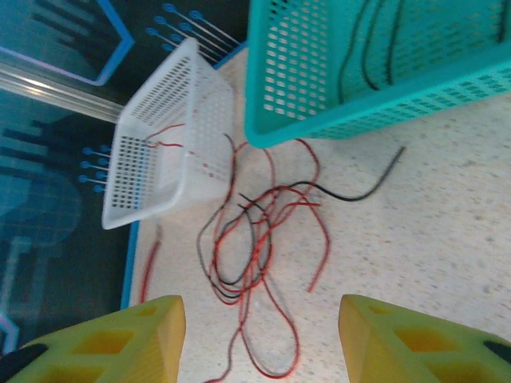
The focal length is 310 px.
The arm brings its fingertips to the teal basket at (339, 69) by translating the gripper 9.2 cm to the right, 4.3 cm up and 31.4 cm forward.
